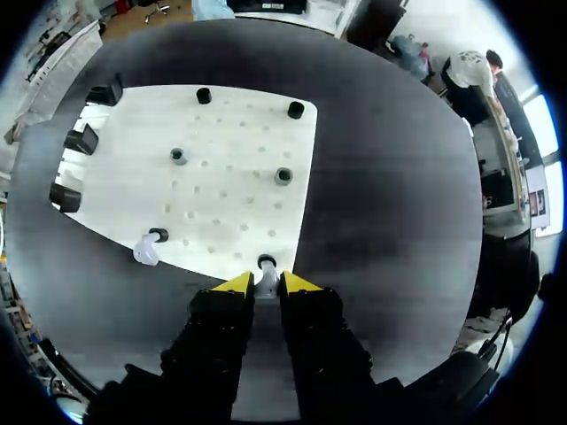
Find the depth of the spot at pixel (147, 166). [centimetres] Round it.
13cm

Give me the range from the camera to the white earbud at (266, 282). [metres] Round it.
0.09m

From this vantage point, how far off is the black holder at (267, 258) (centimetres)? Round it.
12cm

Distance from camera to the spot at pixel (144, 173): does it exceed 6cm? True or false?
true

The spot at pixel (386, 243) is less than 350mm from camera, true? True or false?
true

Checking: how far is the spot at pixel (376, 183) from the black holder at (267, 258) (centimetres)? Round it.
12cm

